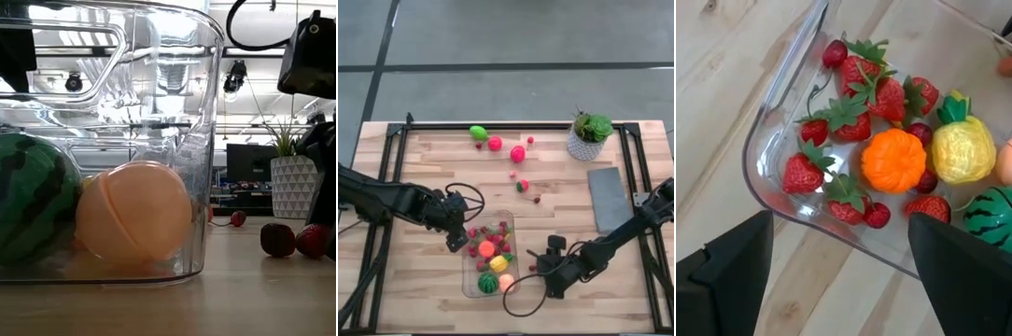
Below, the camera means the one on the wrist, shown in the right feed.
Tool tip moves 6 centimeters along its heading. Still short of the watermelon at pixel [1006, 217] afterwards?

Yes.

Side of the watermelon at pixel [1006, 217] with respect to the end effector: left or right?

Right.

